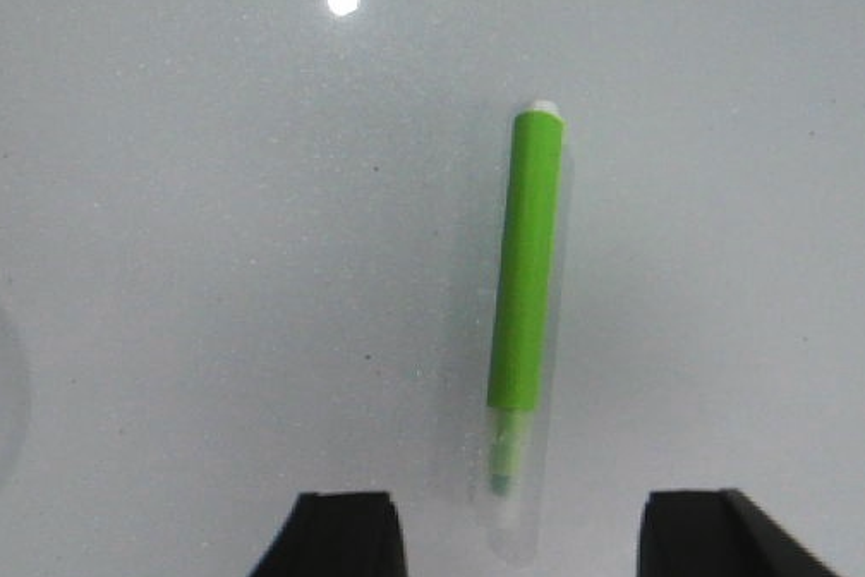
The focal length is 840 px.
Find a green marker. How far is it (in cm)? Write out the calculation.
Pixel: (538, 126)
Endpoints: (498, 296), (546, 300)
Apparent size = √((546 - 498)² + (300 - 296)²) = 48 px
True size ≈ 1.5 cm
Depth = focal length × true size / apparent size = 840 × 1.5 / 48 = 26.2 cm
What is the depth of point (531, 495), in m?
0.26
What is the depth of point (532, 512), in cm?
26.1
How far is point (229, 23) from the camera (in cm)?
28.8
